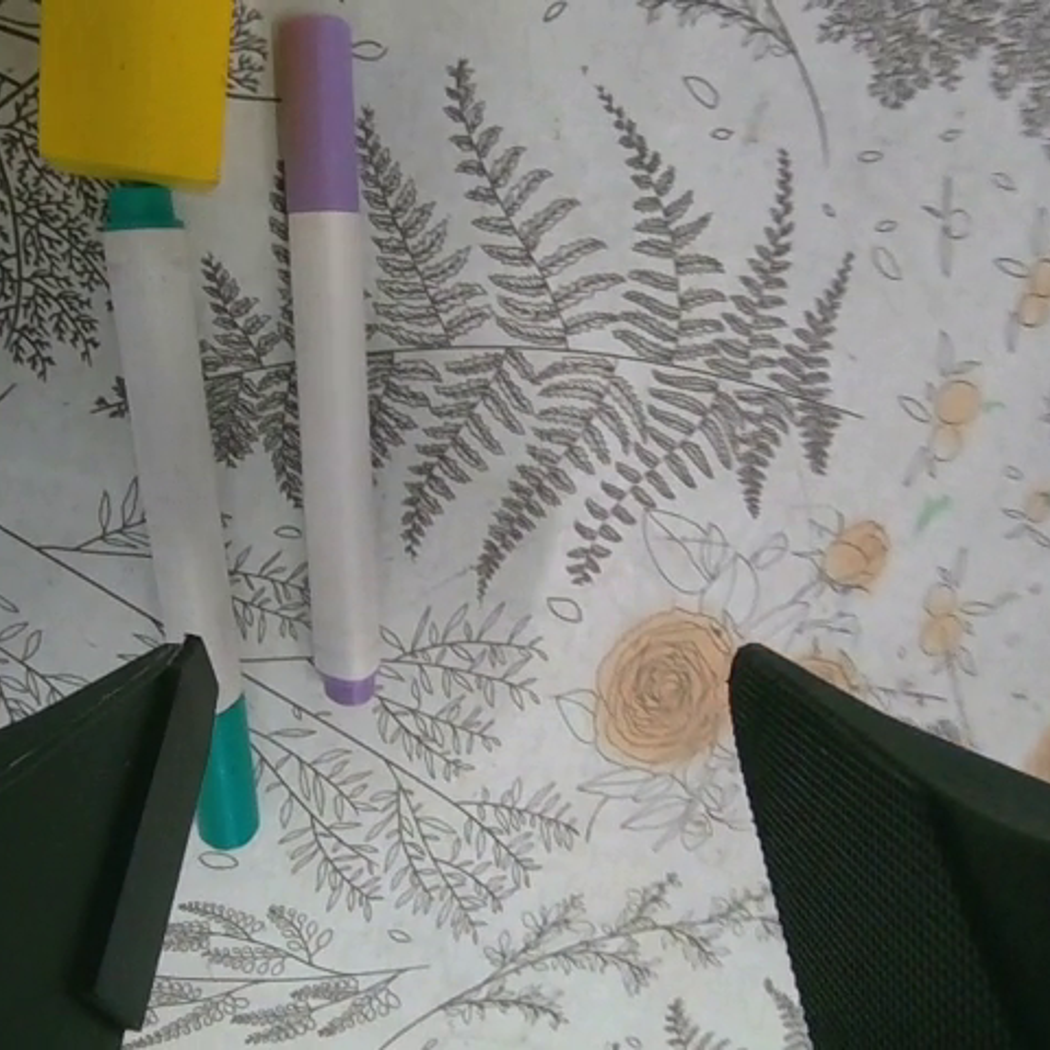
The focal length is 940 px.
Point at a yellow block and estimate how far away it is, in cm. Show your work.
Location: (136, 53)
Edges: (39, 88), (223, 95)
Span in the image = √((223 - 39)² + (95 - 88)²) = 184 px
Real span ≈ 2.5 cm
Depth = focal length × real span / span in the image = 940 × 2.5 / 184 = 12.8 cm
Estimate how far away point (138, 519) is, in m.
0.17
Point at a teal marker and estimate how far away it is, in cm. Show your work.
Location: (149, 246)
Edges: (150, 520), (219, 512)
Span in the image = √((219 - 150)² + (520 - 512)²) = 69 px
Real span ≈ 1.2 cm
Depth = focal length × real span / span in the image = 940 × 1.2 / 69 = 16.3 cm
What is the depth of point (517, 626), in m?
0.20
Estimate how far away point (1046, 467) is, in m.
0.24
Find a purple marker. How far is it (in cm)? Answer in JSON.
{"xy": [348, 679], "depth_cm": 18.3}
